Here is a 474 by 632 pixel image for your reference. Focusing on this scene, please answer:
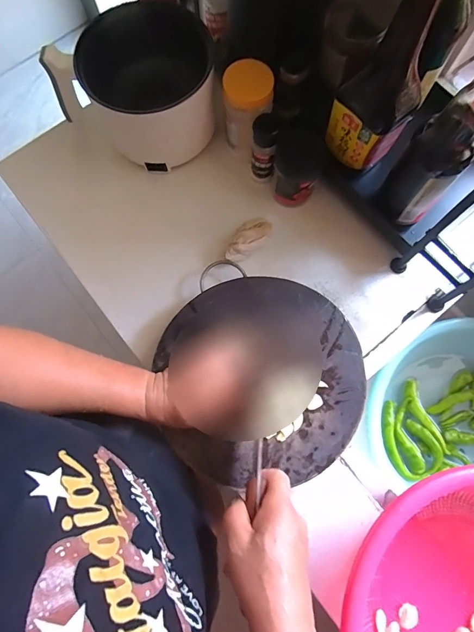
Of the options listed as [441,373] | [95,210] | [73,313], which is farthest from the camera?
[73,313]

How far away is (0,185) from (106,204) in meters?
1.300

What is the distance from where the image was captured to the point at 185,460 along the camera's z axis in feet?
1.434

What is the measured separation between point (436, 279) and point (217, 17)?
1.608ft

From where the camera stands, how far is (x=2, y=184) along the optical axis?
1.563 metres

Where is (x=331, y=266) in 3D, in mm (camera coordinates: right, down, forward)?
(136, -72, 541)

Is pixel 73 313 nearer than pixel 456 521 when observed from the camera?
No

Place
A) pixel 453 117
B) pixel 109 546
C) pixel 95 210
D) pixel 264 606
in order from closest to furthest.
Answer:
pixel 109 546 → pixel 264 606 → pixel 453 117 → pixel 95 210

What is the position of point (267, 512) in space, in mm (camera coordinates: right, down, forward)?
(25, 164, 313)

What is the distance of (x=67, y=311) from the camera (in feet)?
4.664

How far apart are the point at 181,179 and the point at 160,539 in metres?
0.480

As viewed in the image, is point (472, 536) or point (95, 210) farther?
point (95, 210)

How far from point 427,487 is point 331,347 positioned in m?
0.178

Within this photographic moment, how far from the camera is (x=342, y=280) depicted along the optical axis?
21.02 inches

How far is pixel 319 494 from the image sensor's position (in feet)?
1.562

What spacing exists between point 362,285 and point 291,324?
133mm

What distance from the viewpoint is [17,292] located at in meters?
1.417

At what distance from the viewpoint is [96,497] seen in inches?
9.38

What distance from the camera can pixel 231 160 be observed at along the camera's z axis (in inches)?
22.60

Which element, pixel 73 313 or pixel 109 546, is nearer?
pixel 109 546

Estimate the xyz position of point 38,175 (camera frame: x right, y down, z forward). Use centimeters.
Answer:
(-31.4, -22.2, 59.4)

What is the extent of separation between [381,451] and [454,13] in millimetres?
568

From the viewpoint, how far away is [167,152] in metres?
0.567
